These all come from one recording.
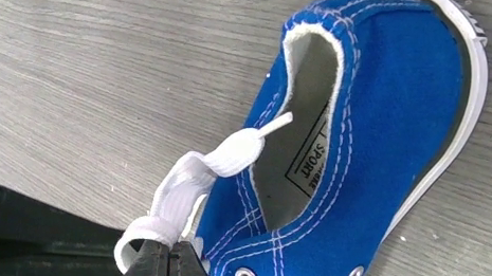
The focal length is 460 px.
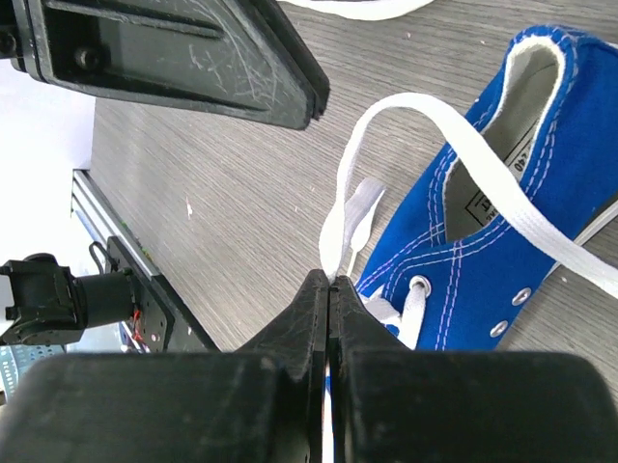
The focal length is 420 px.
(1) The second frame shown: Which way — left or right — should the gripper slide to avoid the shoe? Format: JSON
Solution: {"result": "left"}
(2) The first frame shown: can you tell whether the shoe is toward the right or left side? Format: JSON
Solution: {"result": "right"}
